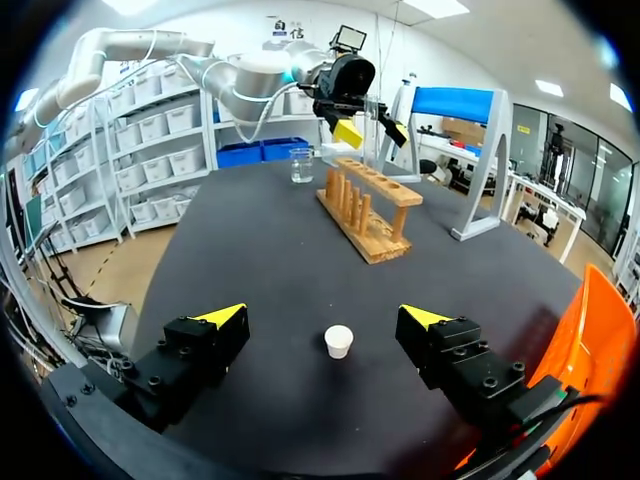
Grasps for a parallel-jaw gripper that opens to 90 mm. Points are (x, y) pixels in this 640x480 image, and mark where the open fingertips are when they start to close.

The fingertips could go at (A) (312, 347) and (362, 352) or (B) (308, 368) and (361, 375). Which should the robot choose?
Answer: A

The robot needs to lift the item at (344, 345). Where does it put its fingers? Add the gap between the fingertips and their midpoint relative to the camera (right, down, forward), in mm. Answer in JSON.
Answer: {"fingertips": [[313, 345], [362, 349]], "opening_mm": 42, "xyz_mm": [11, 96, 158]}

